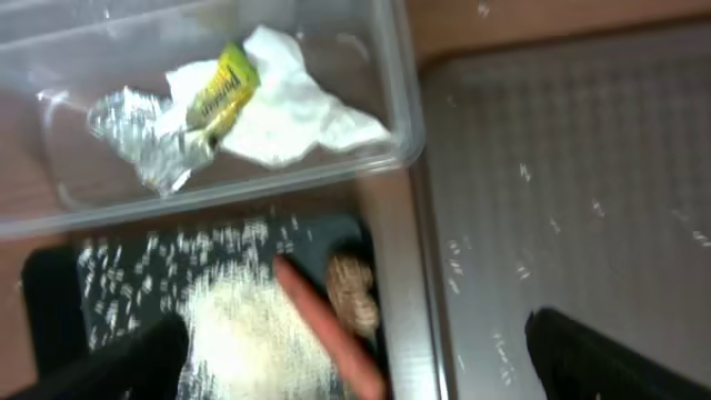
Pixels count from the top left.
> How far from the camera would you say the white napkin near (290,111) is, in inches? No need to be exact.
11 in
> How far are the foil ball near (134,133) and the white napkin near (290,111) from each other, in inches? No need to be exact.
5 in
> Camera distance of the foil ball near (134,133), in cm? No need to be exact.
30 cm
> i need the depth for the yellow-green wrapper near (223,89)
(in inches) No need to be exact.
11 in
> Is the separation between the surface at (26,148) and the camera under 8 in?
No
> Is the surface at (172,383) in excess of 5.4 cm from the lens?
Yes
